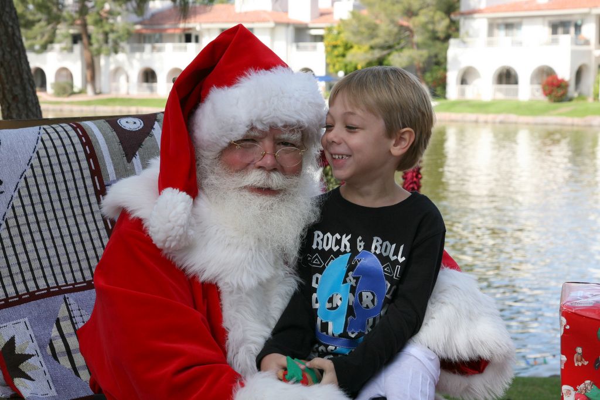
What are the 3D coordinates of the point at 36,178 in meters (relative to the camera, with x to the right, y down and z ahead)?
(-0.92, -0.07, 2.61)

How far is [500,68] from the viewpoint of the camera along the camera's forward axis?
34719 mm

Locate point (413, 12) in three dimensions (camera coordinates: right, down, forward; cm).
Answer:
(508, -839, 3316)

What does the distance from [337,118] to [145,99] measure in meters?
34.3

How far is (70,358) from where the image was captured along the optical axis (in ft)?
8.41

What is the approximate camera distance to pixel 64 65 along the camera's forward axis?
40.2 meters

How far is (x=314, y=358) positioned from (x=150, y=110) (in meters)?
30.6

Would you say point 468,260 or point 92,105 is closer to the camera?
point 468,260

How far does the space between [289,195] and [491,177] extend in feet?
39.9

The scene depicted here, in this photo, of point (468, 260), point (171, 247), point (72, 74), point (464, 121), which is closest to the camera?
point (171, 247)

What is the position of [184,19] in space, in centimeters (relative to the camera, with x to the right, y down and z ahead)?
(-78, -123, 505)

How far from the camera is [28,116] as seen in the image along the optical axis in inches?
173

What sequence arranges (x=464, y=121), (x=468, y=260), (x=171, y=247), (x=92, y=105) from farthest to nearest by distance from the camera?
(x=92, y=105), (x=464, y=121), (x=468, y=260), (x=171, y=247)

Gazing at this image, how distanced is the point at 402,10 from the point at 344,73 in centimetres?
425

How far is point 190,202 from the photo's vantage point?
203 cm

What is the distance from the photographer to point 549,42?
33.2 m

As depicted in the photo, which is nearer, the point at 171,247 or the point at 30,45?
the point at 171,247

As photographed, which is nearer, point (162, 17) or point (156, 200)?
point (156, 200)

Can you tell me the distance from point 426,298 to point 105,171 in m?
1.35

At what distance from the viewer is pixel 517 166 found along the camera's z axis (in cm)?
1537

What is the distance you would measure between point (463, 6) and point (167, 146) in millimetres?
35779

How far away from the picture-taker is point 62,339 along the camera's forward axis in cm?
256

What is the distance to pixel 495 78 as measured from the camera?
34875mm
